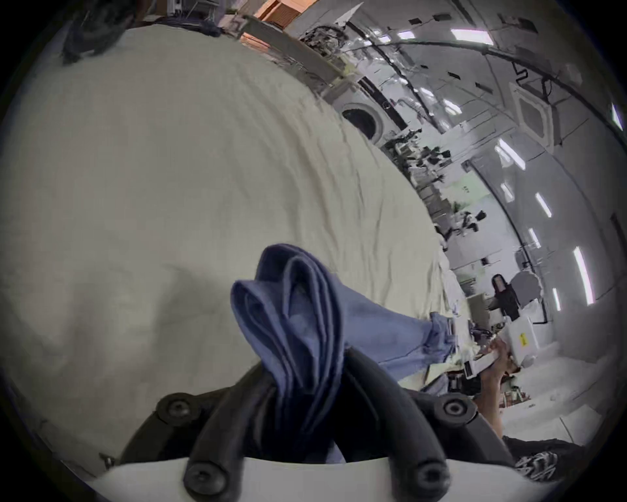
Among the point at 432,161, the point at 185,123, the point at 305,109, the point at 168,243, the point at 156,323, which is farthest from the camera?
the point at 432,161

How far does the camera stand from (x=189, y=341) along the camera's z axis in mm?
117

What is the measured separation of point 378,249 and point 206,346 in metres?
0.365

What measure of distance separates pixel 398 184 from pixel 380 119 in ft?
2.657

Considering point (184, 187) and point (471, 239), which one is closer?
point (184, 187)

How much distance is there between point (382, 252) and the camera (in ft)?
1.320

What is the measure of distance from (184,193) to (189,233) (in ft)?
0.143

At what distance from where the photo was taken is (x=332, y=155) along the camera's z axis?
0.419 m

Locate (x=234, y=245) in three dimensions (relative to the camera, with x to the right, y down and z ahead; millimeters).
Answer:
(-78, -6, 175)

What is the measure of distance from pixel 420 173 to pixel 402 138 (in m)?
2.791

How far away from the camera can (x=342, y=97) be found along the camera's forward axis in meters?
1.070

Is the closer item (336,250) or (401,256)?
(336,250)

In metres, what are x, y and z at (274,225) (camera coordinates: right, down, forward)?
(-0.047, -0.030, 0.218)

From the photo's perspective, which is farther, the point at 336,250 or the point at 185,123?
the point at 336,250

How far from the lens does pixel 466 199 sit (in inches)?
150.48

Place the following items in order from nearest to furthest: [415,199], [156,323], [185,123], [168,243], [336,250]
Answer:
1. [156,323]
2. [168,243]
3. [185,123]
4. [336,250]
5. [415,199]

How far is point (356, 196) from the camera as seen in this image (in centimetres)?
41.3

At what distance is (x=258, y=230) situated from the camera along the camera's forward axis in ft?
0.656

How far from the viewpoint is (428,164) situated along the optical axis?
12.013 ft

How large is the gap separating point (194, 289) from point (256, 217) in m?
0.106

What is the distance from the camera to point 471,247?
3793mm

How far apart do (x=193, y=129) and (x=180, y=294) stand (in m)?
0.202

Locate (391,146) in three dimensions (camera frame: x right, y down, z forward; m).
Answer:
(2.812, -3.815, 5.685)
